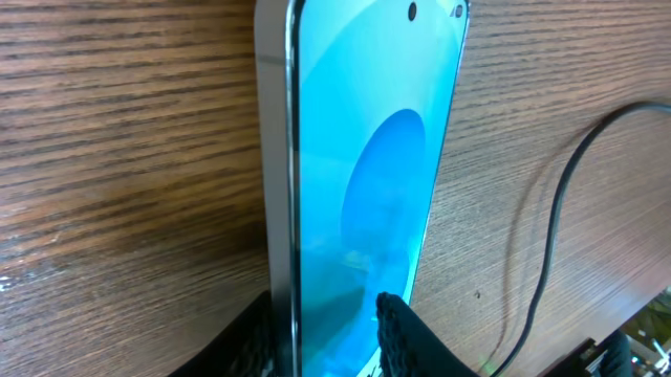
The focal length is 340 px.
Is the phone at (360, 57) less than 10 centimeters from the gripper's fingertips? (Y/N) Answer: Y
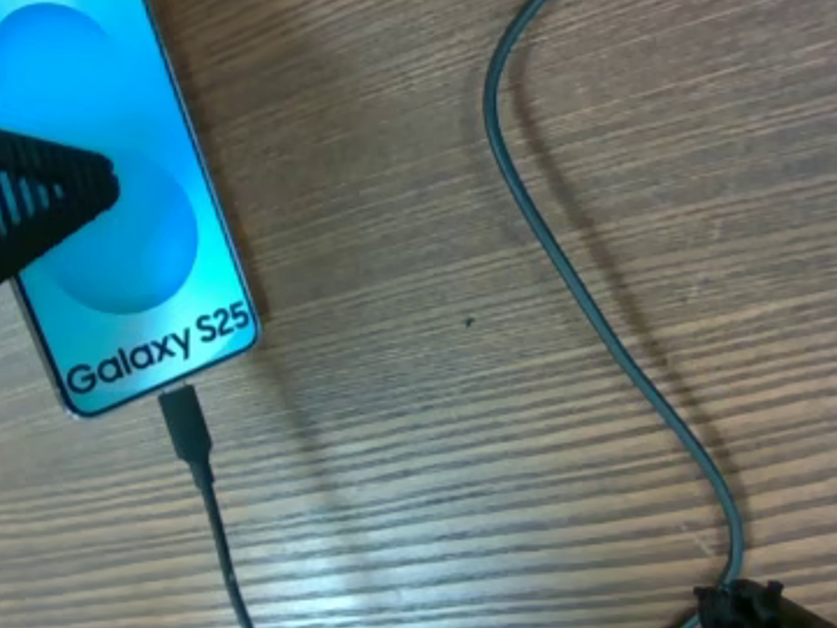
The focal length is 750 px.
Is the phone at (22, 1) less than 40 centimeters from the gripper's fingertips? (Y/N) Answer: Y
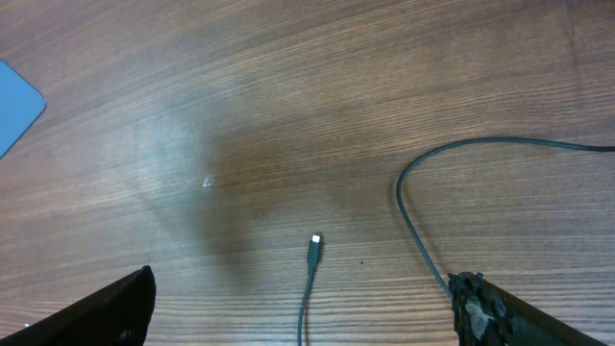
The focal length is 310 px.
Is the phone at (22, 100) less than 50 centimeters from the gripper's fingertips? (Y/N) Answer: Y
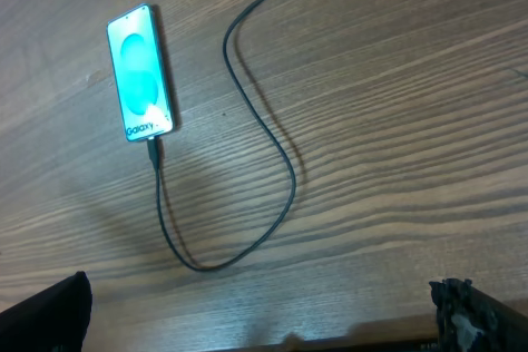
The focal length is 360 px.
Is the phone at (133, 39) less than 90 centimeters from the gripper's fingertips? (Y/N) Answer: Y
